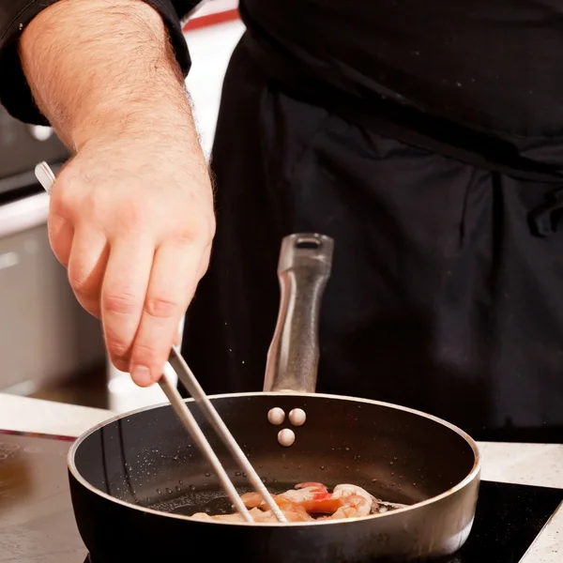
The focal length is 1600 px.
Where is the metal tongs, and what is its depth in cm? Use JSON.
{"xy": [206, 410], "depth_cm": 94.4}
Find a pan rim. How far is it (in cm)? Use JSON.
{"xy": [278, 524], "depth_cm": 82.1}
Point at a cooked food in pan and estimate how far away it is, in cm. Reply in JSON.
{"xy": [311, 504], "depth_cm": 97.4}
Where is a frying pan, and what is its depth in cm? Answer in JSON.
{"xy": [327, 450], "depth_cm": 104.2}
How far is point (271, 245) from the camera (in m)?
1.372
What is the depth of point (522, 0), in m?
1.224
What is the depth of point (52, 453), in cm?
108.1
